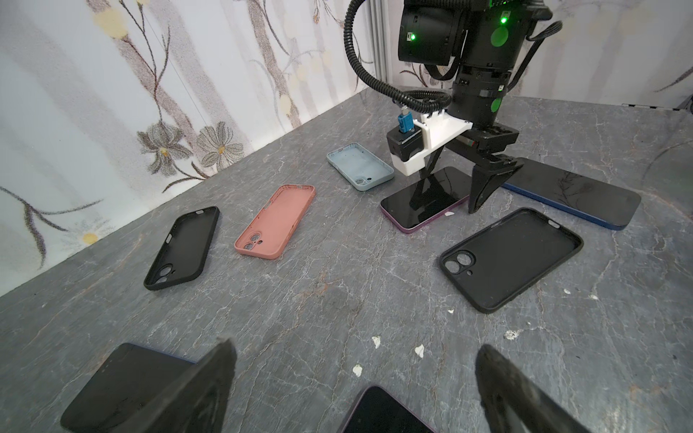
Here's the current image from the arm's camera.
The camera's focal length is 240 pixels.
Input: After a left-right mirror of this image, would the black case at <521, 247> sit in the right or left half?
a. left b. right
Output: a.
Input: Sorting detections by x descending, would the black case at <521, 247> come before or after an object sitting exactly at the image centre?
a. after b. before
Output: b.
